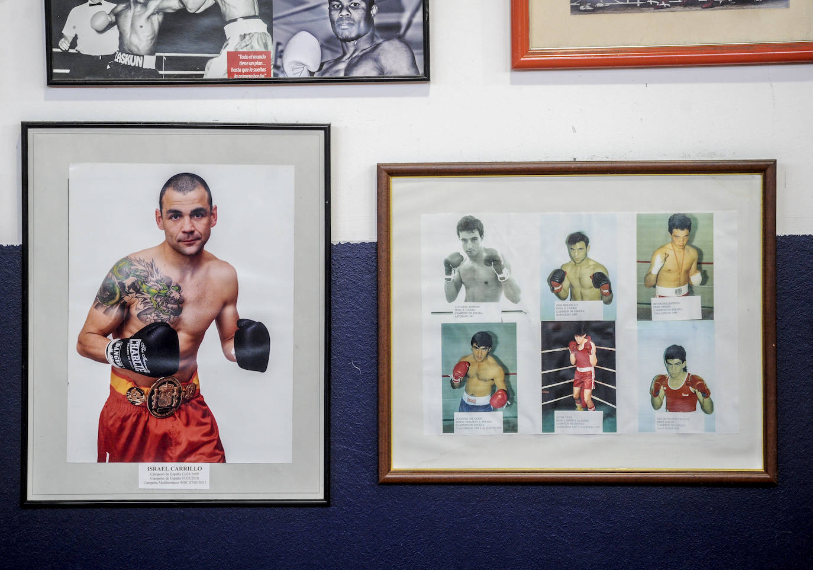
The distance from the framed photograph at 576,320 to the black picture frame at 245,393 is 0.6 m.
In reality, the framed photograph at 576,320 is 0.7 m wide.
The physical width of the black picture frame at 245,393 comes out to 0.5 m.
